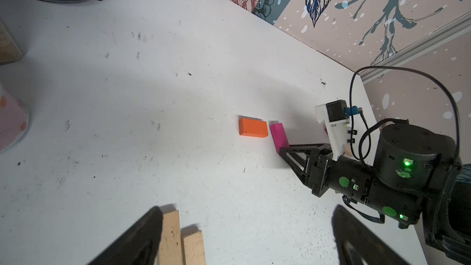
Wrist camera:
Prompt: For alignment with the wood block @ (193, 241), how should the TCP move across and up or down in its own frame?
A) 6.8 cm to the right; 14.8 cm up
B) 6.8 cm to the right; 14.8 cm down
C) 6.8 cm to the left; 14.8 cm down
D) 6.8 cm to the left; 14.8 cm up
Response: C

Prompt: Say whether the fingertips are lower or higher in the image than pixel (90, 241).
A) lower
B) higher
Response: B

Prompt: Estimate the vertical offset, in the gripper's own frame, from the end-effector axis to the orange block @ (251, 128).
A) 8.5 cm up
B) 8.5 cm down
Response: B

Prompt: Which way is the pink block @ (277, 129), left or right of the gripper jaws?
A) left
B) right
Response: B

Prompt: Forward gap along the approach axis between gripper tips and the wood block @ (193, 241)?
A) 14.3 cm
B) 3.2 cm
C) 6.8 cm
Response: C

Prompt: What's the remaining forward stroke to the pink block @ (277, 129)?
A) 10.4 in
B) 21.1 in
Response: A

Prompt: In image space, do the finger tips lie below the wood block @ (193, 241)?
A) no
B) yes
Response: A

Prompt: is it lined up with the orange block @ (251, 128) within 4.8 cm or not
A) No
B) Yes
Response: A

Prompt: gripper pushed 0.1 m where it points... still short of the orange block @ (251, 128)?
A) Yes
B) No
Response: A

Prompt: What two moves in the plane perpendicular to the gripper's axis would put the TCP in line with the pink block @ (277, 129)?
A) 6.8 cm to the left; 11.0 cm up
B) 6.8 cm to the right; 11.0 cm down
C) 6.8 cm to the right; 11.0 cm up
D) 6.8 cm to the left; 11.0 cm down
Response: B

